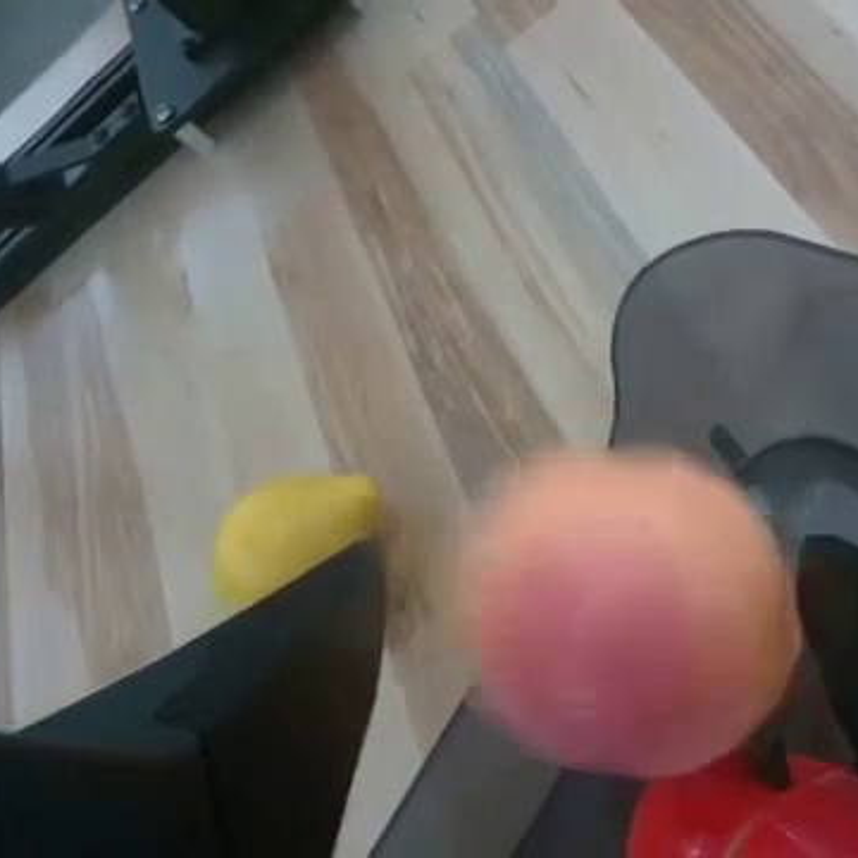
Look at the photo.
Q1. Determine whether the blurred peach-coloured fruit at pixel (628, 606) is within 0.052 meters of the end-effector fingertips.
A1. yes

